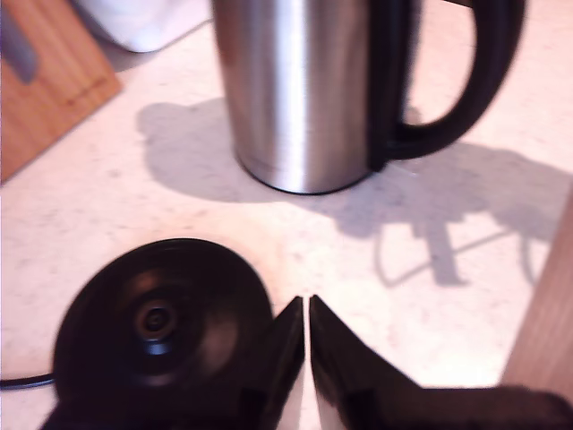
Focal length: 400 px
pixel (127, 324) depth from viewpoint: 26.6 centimetres.
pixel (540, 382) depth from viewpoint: 26.2 centimetres.
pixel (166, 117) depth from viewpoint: 41.9 centimetres.
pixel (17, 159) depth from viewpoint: 38.7 centimetres.
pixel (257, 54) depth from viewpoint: 25.4 centimetres.
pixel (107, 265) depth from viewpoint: 29.5 centimetres.
